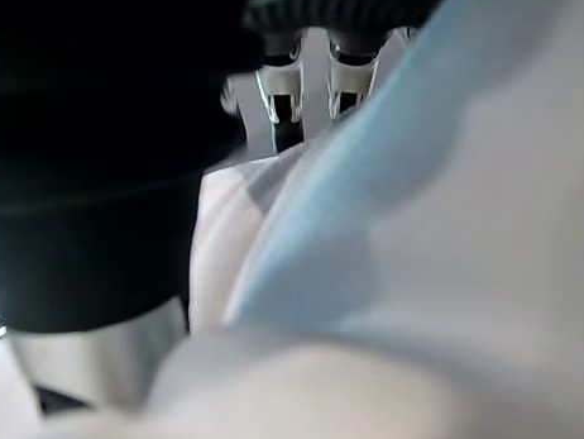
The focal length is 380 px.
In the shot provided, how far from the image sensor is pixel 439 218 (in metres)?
0.064

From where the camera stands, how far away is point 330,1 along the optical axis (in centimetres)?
7.8

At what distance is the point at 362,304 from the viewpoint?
0.066 meters

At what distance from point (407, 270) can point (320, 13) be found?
56 millimetres

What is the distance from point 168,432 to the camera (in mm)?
62

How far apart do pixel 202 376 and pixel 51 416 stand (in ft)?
0.094

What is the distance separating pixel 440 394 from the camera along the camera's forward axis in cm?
5.2

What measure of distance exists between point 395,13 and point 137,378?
88 mm

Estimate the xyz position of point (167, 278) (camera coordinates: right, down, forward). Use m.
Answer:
(-0.021, 0.010, 0.066)

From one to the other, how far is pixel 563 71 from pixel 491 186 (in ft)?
0.069

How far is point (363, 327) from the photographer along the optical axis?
63mm

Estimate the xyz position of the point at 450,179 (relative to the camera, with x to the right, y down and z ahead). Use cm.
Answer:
(2.8, -0.7, 6.5)

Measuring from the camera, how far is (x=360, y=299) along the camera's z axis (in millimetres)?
66

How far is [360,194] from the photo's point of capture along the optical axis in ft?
0.238

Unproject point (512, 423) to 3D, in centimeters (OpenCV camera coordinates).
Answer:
(3.1, 2.8, 4.9)

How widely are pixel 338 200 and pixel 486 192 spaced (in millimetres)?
27

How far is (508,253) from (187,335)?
2.34 inches

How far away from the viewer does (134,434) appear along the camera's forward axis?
0.209 ft
